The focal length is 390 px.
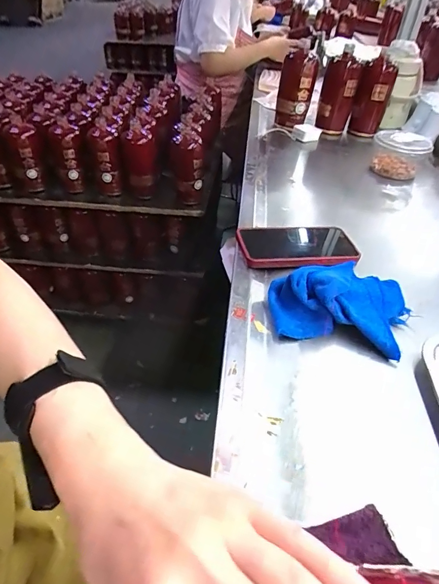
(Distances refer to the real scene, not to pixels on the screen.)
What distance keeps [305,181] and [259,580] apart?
94.7 cm

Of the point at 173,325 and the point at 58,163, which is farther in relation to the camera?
the point at 173,325

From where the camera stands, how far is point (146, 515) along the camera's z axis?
7.14 inches

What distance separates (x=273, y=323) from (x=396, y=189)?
1.881 ft

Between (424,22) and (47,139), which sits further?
(424,22)

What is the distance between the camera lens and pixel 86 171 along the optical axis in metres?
1.03

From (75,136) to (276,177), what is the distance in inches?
20.85

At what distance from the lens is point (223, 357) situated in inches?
15.97

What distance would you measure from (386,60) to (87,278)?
102.1 centimetres

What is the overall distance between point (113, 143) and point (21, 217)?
37.7 centimetres

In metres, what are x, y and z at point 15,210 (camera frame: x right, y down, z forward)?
(-0.595, -0.237, 1.123)

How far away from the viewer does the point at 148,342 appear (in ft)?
4.41

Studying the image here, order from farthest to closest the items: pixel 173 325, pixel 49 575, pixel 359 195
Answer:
1. pixel 173 325
2. pixel 359 195
3. pixel 49 575

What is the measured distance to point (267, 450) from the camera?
33.5 cm

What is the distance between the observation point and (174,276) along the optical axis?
3.888 ft

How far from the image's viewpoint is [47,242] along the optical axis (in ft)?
3.84

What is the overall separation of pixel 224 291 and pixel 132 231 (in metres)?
0.33

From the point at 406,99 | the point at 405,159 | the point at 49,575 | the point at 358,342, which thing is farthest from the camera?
the point at 406,99

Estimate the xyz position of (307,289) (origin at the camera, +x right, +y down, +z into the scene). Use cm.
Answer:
(10.0, -0.3, 43.6)

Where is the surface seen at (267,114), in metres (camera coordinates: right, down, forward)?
(0.136, -0.505, 1.094)

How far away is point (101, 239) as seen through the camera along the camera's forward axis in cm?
115.2

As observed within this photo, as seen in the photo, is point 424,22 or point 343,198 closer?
point 343,198

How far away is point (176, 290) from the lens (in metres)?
1.22
